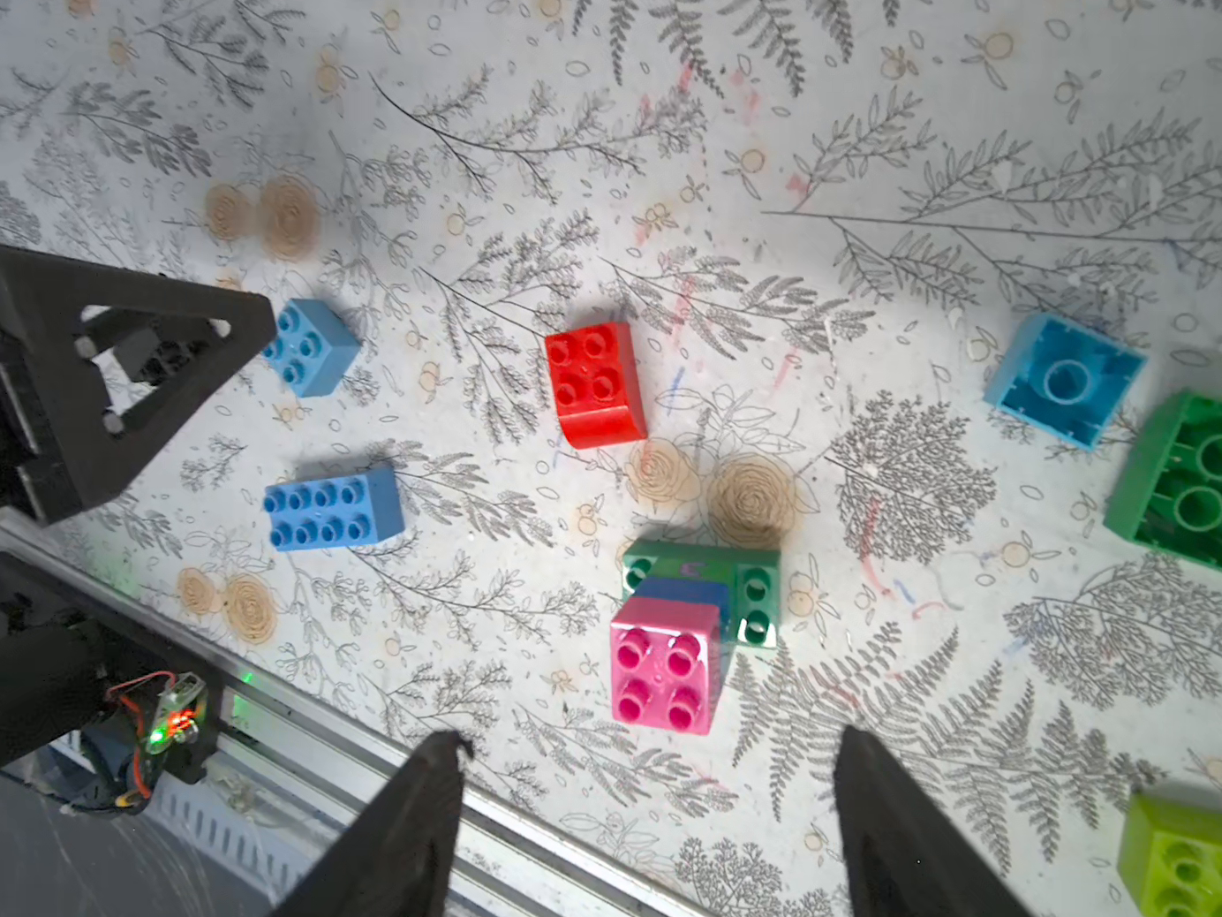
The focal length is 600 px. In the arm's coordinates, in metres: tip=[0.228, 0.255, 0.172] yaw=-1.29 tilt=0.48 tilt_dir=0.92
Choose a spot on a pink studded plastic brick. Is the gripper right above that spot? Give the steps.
Pink studded plastic brick: at (666, 636)
Spot straight below the gripper: (765, 523)
Gap right in the picture ≈ -0.020 m
Gap up in the picture ≈ -0.016 m
Picture right, in the arm's axes = (cos(yaw), sin(yaw)) = (cos(-1.29), sin(-1.29)) = (0.277, -0.961)
Picture up, in the arm's axes = (-sin(yaw), cos(yaw)) = (0.961, 0.277)
Move = gap right × picture right + gap up × picture up = -0.020 × (0.277, -0.961) + (-0.016) × (0.961, 0.277) = (-0.021, 0.015) m
Target = tip + move = (0.228, 0.255) + (-0.021, 0.015) = (0.207, 0.270) m
Distance to move = √((-0.021)² + 0.015²) = 0.026 m
Lined up (within 0.02 m)? 0.026 ≥ 0.02, so no
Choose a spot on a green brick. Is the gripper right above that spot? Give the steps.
Green brick: at (1213, 456)
Spot straight below the gripper: (765, 523)
Gap right in the picture ≈ 0.139 m
Gap up in the picture ≈ 0.036 m
Picture right, in the arm's axes = (cos(yaw), sin(yaw)) = (cos(-1.29), sin(-1.29)) = (0.277, -0.961)
Picture up, in the arm's axes = (-sin(yaw), cos(yaw)) = (0.961, 0.277)
Move = gap right × picture right + gap up × picture up = 0.139 × (0.277, -0.961) + 0.036 × (0.961, 0.277) = (0.073, -0.124) m
Target = tip + move = (0.228, 0.255) + (0.073, -0.124) = (0.301, 0.131) m
Distance to move = √(0.073² + (-0.124)²) = 0.144 m
Lined up (within 0.02 m)? 0.144 ≥ 0.02, so no
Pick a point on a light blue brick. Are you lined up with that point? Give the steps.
Light blue brick: at (313, 352)
Spot straight below the gripper: (765, 523)
Gap right in the picture ≈ -0.204 m
Gap up in the picture ≈ 0.064 m
Picture right, in the arm's axes = (cos(yaw), sin(yaw)) = (cos(-1.29), sin(-1.29)) = (0.277, -0.961)
Picture up, in the arm's axes = (-sin(yaw), cos(yaw)) = (0.961, 0.277)
Move = gap right × picture right + gap up × picture up = -0.204 × (0.277, -0.961) + 0.064 × (0.961, 0.277) = (0.005, 0.214) m
Target = tip + move = (0.228, 0.255) + (0.005, 0.214) = (0.233, 0.469) m
Distance to move = √(0.005² + 0.214²) = 0.214 m
Lined up (within 0.02 m)? 0.214 ≥ 0.02, so no
